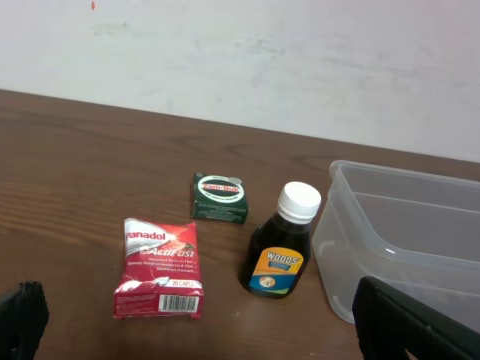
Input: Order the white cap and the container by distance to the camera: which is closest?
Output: The white cap
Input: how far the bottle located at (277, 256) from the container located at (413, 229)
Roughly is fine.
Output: ~20 cm
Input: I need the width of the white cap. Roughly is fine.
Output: ~3 cm
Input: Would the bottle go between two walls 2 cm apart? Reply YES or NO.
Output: NO
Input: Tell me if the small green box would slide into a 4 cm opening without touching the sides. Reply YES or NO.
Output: NO
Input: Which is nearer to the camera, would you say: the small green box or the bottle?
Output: The bottle
